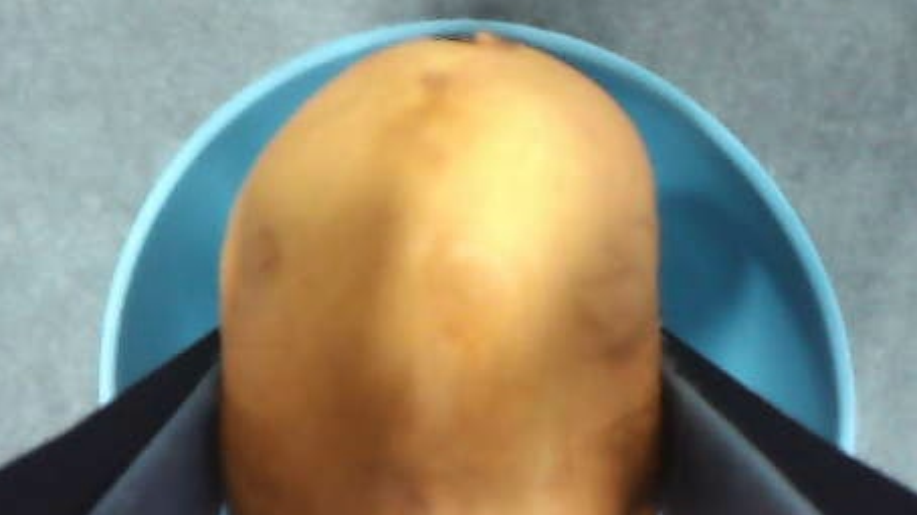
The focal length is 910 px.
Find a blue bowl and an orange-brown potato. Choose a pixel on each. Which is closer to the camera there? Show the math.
Blue bowl: pixel (748, 297), depth ≈ 15.6 cm
Orange-brown potato: pixel (443, 312), depth ≈ 9.0 cm
Comparison: 9.0 < 15.6
Closer: orange-brown potato
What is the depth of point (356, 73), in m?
0.111
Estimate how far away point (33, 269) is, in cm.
22.1
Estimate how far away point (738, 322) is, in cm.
16.1
